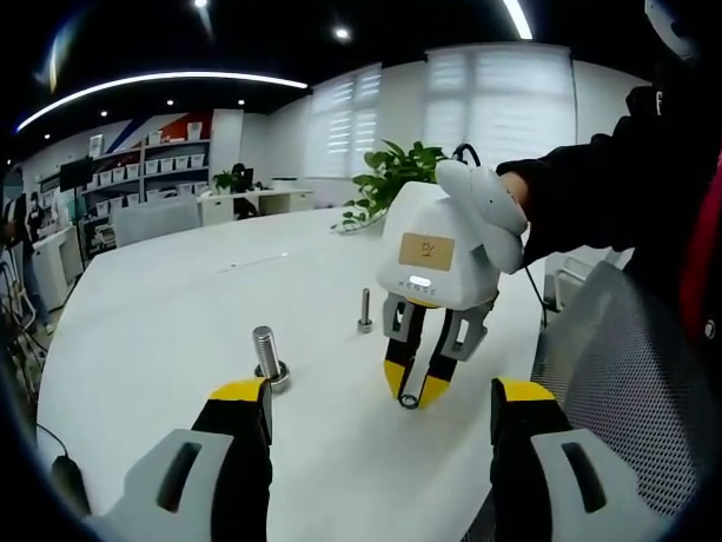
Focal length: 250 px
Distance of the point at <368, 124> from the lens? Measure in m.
That's 2.955 m.

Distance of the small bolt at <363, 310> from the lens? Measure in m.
That's 0.315 m.

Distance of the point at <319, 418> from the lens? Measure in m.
That's 0.191 m.

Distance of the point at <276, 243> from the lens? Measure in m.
That's 0.709 m.

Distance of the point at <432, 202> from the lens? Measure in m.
That's 0.111 m.

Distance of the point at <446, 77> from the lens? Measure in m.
That's 2.051 m.

